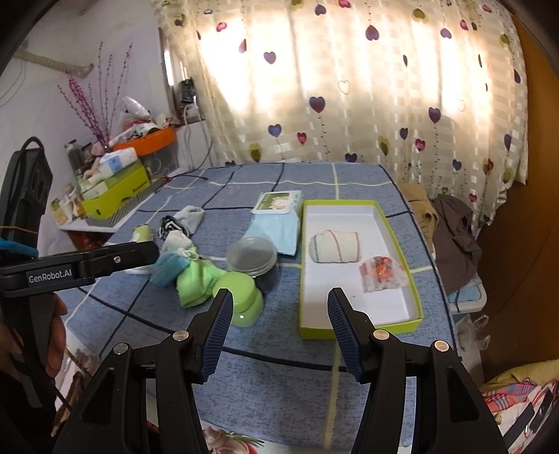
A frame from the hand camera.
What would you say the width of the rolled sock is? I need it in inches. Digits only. 1.9
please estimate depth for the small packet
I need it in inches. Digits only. 10.5
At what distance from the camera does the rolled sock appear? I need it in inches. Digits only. 12.2
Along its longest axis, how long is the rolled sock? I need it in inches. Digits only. 3.1
